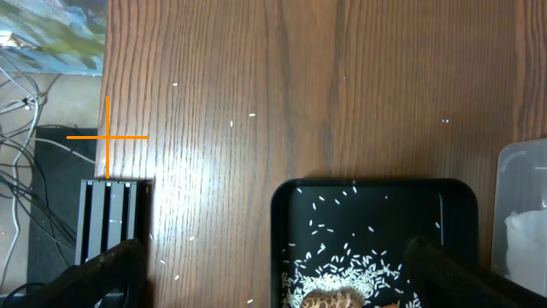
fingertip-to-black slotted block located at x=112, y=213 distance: 254 millimetres.
